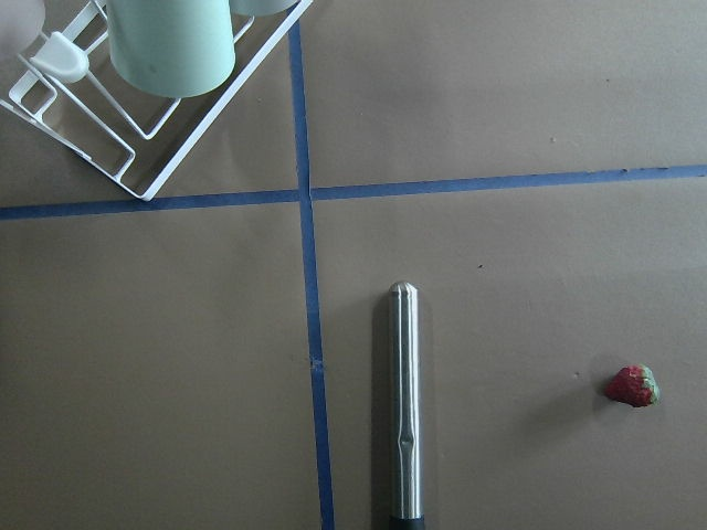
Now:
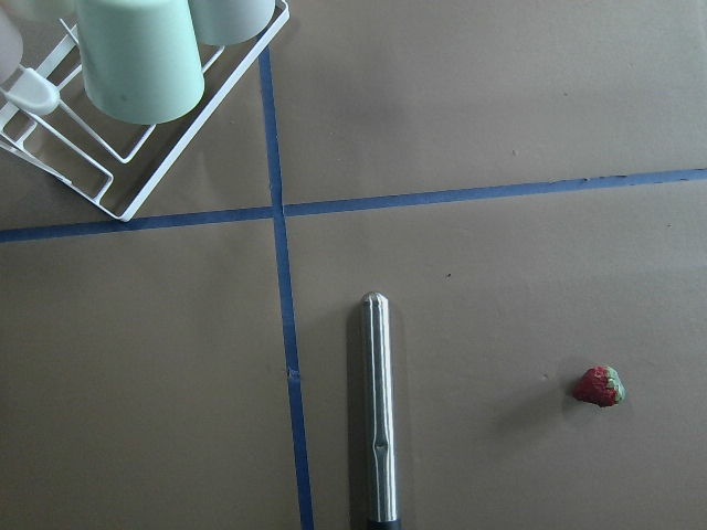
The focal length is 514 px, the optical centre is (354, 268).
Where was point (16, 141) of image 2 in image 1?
[34, 114]
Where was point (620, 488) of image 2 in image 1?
[649, 491]
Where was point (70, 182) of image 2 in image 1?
[89, 158]
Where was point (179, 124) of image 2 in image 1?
[205, 99]
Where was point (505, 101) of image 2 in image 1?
[544, 85]
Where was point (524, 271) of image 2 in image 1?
[558, 264]
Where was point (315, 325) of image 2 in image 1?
[340, 314]
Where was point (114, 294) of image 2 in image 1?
[133, 275]
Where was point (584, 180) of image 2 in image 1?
[624, 171]
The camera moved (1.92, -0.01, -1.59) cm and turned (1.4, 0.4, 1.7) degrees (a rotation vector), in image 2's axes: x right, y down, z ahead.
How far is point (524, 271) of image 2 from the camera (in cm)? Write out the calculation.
In image 1: (558, 264)
Lens distortion: small
Corrected for the turn = (558, 264) rotated by (-1.4, -0.4, -1.7) degrees = (554, 271)
Parallax in x = 554 - 524 = 30 px
Pixels from centre = 554 - 354 = 200 px
Depth = (focal length * move right - pixels from centre * move ahead) / parallax = (514 * 1.92 - 200 * (-1.59)) / 30 = (986.88 - (-318)) / 30 = 1304.88 / 30 = 43.5 cm
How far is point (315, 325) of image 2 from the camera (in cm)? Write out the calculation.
In image 1: (340, 314)
Lens distortion: small
Corrected for the turn = (340, 314) rotated by (-1.4, -0.4, -1.7) degrees = (338, 327)
Parallax in x = 338 - 315 = 23 px
Pixels from centre = 338 - 354 = -16 px
Depth = (focal length * move right - pixels from centre * move ahead) / parallax = (514 * 1.92 - (-16) * (-1.59)) / 23 = (986.88 - 25.44) / 23 = 961.44 / 23 = 41.8 cm
